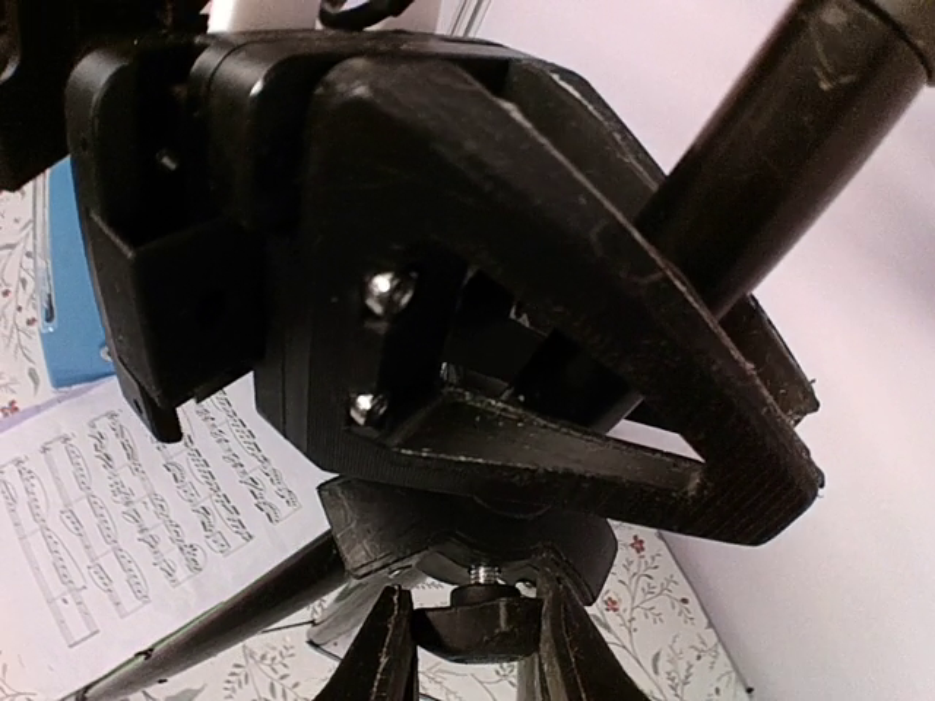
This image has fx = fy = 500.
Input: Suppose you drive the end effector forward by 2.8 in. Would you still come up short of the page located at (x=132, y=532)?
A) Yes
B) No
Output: A)
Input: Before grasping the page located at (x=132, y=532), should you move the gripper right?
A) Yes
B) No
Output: B)
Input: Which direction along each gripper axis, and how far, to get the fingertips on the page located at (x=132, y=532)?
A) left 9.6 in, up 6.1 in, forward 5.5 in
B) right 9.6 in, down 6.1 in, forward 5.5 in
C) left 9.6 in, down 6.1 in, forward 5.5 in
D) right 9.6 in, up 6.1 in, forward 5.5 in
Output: C)
